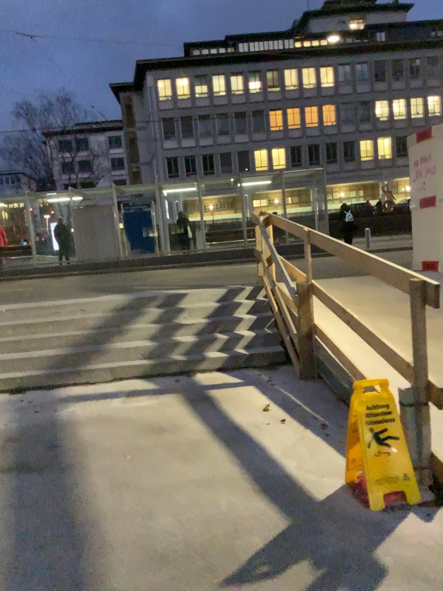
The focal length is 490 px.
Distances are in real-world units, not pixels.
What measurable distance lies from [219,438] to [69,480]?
3.57ft

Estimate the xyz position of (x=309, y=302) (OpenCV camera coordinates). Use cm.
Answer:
(88, 13, 486)

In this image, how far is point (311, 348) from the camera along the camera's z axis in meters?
4.88

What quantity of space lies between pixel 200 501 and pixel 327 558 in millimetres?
842

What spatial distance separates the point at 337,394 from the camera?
14.1 ft

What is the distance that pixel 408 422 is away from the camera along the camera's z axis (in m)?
2.66

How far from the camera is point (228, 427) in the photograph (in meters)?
3.87

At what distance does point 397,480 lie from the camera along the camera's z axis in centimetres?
252

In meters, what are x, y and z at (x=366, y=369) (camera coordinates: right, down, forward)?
(1.22, 0.67, 4.07)

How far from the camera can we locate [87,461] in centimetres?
341

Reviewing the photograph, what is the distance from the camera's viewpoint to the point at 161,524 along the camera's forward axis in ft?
8.27

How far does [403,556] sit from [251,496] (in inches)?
34.5

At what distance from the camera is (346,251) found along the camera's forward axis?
3.52 metres

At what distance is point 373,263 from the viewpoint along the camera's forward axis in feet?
10.4

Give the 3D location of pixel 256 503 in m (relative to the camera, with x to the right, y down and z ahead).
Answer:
(0.19, 1.16, 2.65)

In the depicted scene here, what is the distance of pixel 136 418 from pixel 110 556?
2.00m

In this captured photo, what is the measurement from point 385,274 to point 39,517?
2.41 m
